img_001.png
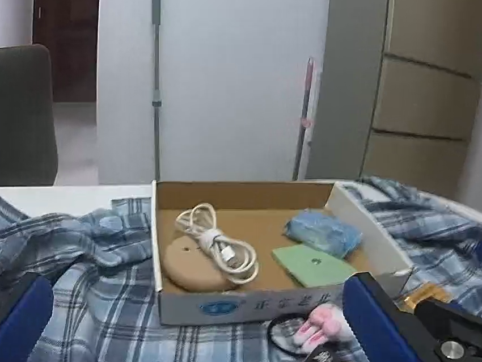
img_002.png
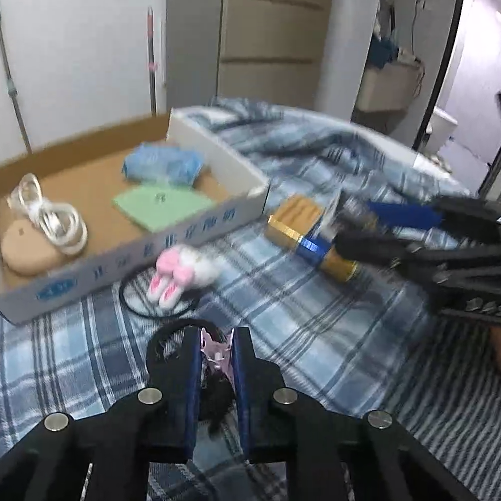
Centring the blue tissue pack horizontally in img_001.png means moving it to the left.
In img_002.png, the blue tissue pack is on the left.
